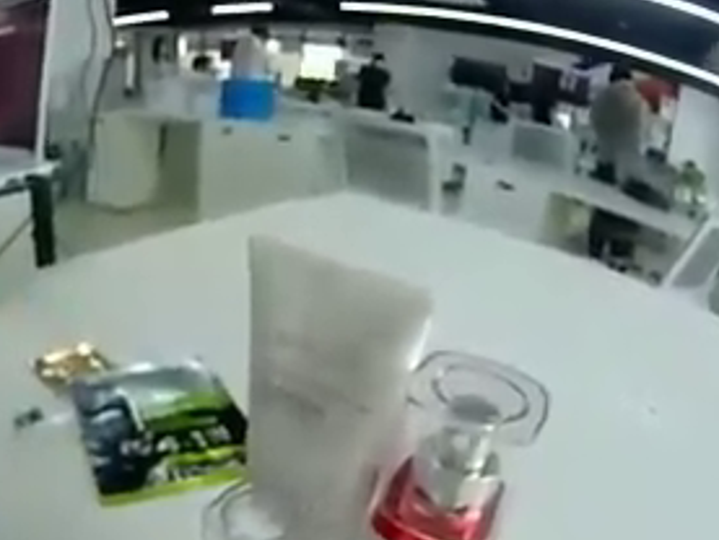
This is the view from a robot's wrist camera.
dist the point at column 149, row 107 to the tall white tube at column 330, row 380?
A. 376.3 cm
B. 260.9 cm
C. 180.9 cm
A
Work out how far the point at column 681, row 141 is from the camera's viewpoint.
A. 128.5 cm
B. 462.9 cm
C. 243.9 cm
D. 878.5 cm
B
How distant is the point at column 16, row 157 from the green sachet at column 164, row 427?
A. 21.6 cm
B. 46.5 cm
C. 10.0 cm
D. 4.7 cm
B
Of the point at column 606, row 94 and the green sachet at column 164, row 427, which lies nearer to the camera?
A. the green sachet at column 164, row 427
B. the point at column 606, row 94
A
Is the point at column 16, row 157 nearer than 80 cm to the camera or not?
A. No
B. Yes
B
